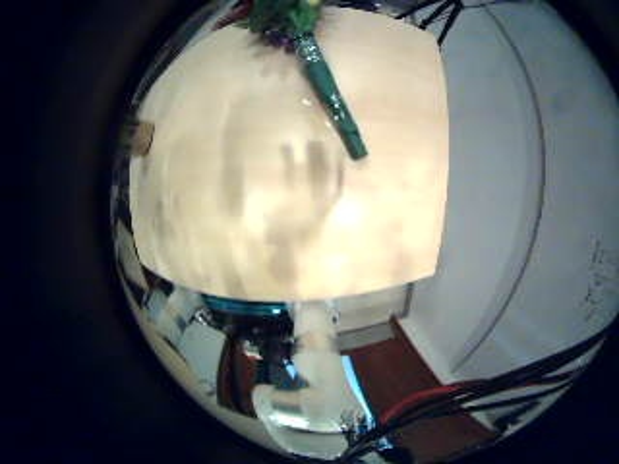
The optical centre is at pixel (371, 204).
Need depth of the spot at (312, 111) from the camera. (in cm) 22.3 centimeters.
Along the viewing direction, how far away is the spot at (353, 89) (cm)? Estimated at 23.7 centimeters.
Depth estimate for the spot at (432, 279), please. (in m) It's 1.017 meters away.
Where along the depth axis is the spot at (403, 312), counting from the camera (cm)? 133.9 centimeters.
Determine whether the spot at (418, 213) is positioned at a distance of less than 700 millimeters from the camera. yes
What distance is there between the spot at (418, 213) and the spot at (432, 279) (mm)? Just about 965 millimeters.
